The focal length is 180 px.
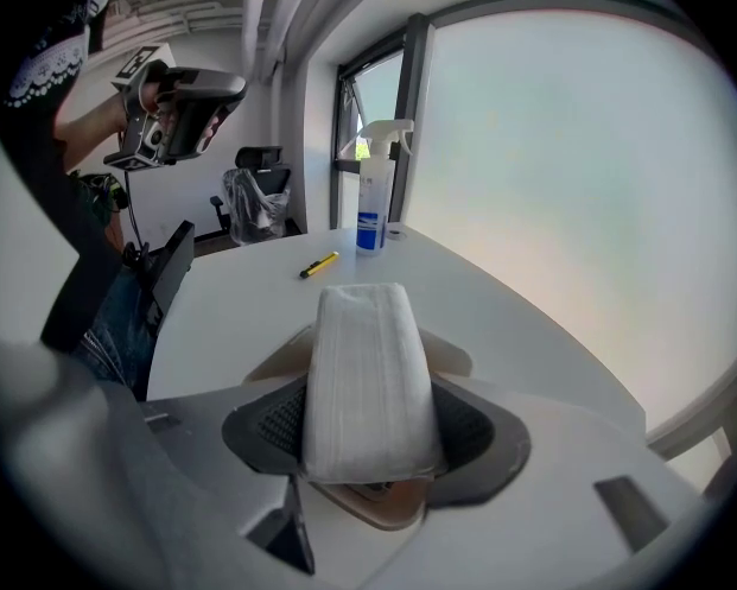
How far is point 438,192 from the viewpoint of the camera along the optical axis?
72.8 cm

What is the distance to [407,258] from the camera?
0.363 metres

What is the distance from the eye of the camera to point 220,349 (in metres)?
0.172

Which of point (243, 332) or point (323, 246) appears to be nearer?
point (243, 332)

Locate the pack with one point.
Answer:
[364, 368]

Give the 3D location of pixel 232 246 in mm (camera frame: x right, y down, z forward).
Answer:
(-1663, -577, 1855)

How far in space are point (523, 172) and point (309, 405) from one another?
77.0cm

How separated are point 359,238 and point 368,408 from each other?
320 millimetres

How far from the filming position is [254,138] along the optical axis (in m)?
1.513

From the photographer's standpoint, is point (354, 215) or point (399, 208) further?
point (354, 215)

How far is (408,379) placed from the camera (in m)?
0.075

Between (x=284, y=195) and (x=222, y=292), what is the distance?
4.431 ft

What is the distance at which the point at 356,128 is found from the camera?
1.223 meters

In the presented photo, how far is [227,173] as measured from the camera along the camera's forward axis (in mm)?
903

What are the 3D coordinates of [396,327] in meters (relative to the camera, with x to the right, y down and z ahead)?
(0.015, 0.017, 0.093)

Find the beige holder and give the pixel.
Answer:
[457,354]

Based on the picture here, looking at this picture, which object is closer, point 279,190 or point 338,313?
point 338,313

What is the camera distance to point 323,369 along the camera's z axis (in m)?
0.079

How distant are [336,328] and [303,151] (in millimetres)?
1761
